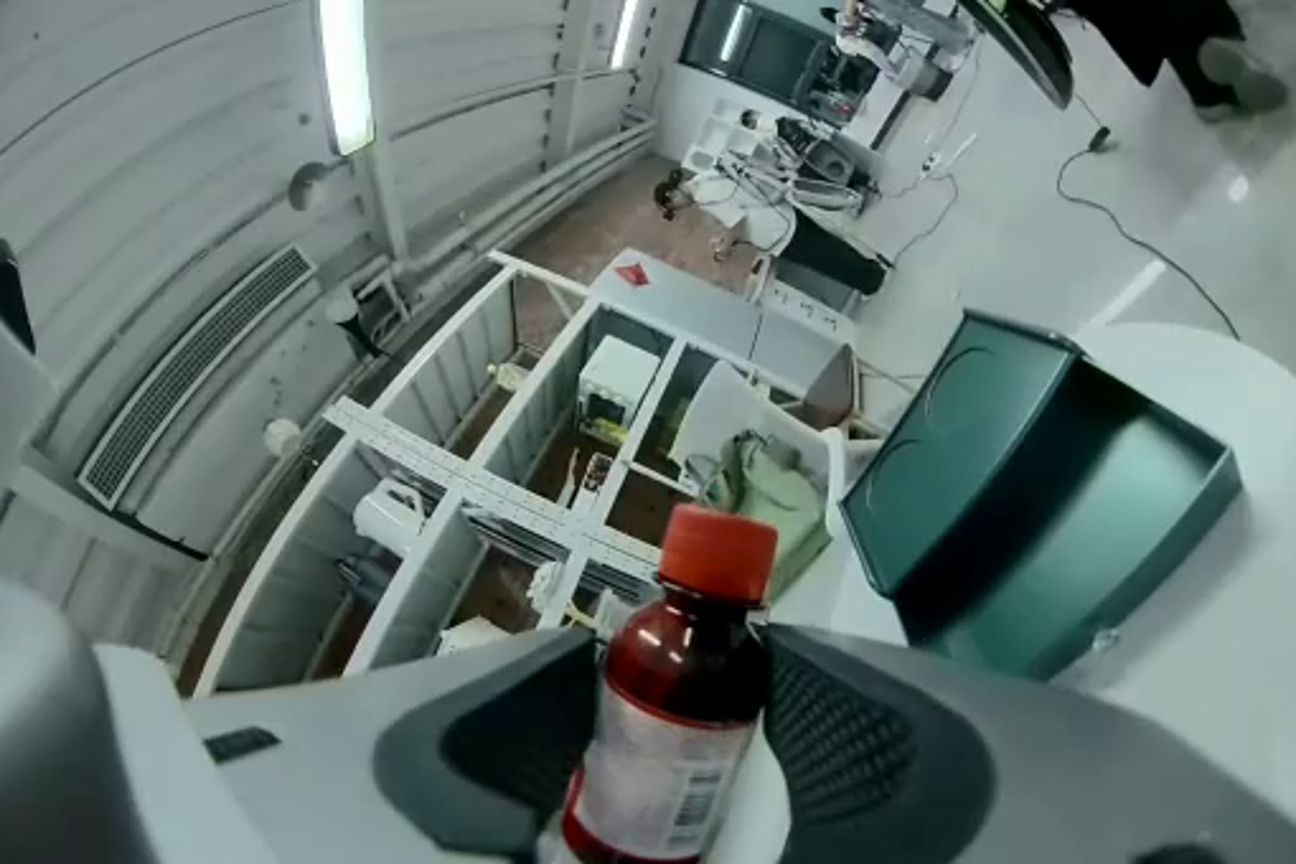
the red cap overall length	2.9 cm
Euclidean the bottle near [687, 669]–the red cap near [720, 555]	3.0 cm
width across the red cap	2.0 cm
